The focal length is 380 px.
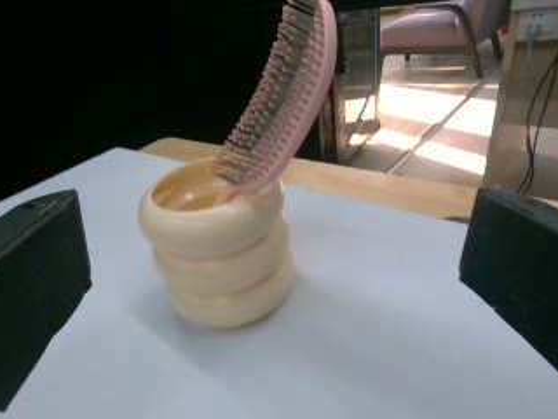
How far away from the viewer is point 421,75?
10.499ft

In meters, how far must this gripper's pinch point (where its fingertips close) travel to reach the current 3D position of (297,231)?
0.257

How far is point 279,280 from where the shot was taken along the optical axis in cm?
27.4

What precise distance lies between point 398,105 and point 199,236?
8.894 ft

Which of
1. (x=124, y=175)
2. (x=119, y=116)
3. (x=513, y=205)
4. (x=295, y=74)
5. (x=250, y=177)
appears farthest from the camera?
(x=119, y=116)

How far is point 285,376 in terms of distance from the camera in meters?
0.237

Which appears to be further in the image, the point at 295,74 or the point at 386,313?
the point at 386,313

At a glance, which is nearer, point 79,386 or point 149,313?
point 79,386

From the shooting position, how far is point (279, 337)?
0.264 meters

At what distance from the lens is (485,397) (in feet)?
0.704

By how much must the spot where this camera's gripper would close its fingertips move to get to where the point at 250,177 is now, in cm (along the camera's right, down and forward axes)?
(-1.7, -2.6, 11.4)

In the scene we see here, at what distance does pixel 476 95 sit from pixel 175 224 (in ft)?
9.396

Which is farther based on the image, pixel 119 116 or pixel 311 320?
pixel 119 116

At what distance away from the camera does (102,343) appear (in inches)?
10.82

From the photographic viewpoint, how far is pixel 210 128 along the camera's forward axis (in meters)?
1.492

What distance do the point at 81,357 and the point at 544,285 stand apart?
28.9 centimetres

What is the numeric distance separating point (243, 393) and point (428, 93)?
2950 millimetres

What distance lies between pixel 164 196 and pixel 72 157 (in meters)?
1.080

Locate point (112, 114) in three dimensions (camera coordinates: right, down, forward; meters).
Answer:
(-0.564, -0.322, 1.235)

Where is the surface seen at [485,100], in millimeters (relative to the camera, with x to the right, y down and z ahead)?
(1303, -693, 2512)

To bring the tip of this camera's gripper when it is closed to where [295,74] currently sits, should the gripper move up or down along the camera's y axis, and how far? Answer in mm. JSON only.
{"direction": "up", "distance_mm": 79}

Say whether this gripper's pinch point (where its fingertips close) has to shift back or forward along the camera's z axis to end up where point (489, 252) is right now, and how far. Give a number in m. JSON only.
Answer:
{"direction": "back", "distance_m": 0.025}

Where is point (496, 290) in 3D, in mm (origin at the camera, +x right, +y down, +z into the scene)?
(47, 18, 87)

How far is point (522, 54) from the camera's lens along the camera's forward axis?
3.983 feet

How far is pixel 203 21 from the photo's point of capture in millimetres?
1279

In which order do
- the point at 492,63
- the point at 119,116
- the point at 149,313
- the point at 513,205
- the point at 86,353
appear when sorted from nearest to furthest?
the point at 513,205 < the point at 86,353 < the point at 149,313 < the point at 119,116 < the point at 492,63

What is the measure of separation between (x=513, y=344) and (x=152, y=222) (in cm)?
23.4
